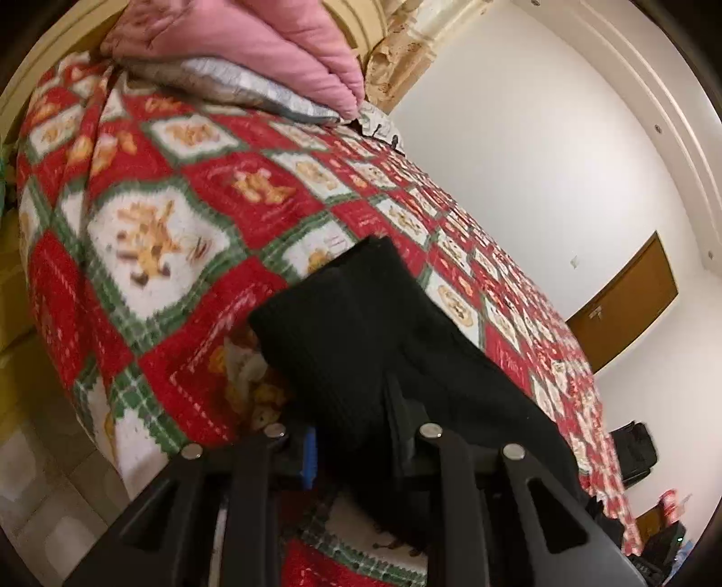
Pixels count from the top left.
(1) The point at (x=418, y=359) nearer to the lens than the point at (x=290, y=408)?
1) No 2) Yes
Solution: 1)
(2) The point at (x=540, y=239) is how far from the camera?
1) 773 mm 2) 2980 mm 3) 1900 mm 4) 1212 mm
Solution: 3)
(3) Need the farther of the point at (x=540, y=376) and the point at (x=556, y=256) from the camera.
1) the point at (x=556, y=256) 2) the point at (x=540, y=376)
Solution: 1)
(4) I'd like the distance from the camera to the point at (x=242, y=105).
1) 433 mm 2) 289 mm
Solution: 2)
